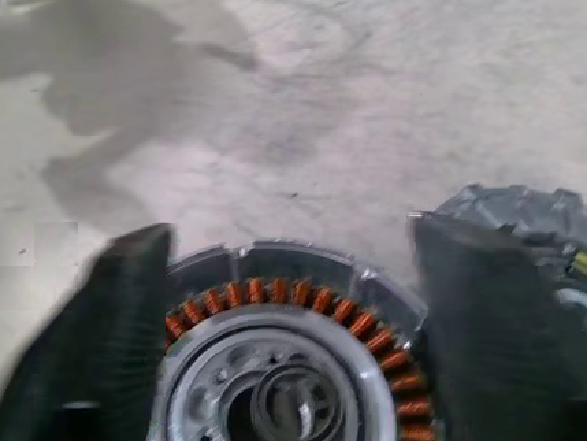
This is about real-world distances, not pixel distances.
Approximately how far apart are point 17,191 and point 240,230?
0.326ft

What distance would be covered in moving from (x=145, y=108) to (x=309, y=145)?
0.081 meters

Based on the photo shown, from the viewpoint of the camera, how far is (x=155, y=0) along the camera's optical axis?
0.307m

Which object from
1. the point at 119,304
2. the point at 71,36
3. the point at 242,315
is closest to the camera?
the point at 119,304

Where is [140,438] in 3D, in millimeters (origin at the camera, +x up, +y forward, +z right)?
(-31, 77, -22)

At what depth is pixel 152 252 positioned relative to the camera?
9.5 cm

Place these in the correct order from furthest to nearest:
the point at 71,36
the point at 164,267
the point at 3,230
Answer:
the point at 71,36 → the point at 3,230 → the point at 164,267

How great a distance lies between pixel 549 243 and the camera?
18.0 cm

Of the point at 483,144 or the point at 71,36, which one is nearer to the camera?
the point at 483,144

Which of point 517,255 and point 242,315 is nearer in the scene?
point 517,255

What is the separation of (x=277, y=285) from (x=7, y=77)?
0.686 ft

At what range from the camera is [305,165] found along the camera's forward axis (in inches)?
8.75

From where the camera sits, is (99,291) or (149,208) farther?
(149,208)

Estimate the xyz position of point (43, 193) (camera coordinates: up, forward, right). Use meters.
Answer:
(0.011, 0.218, -0.105)

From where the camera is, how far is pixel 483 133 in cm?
23.1

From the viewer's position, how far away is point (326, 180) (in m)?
0.218

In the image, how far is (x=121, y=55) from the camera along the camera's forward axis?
276 mm

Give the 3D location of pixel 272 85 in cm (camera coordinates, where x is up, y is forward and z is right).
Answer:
(6.4, 25.4, -1.0)

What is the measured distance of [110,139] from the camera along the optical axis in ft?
0.775

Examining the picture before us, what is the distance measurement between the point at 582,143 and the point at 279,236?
0.420 feet

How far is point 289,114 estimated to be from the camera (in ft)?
0.792

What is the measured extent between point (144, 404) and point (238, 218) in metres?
0.130

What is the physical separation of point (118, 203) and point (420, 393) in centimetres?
13.5
